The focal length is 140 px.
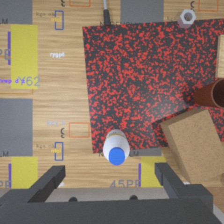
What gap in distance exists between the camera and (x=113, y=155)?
257 millimetres

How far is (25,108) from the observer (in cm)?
41.5

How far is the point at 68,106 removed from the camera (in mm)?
413

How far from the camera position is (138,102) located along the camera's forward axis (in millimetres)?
408

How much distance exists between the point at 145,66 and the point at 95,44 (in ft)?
0.503

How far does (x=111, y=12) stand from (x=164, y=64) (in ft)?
0.685

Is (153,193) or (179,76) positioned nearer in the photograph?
(179,76)

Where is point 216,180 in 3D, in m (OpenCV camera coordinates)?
(0.308, 0.201, 0.409)

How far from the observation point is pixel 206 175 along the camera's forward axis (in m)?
0.343

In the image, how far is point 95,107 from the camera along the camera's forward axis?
0.410m

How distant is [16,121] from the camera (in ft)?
1.366

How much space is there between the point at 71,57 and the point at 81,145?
247 mm

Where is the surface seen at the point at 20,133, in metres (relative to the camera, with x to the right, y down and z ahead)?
(-0.253, 0.059, 0.417)

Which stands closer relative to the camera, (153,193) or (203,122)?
(203,122)

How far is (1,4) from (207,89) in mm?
584

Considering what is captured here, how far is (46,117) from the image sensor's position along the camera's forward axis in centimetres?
41.4
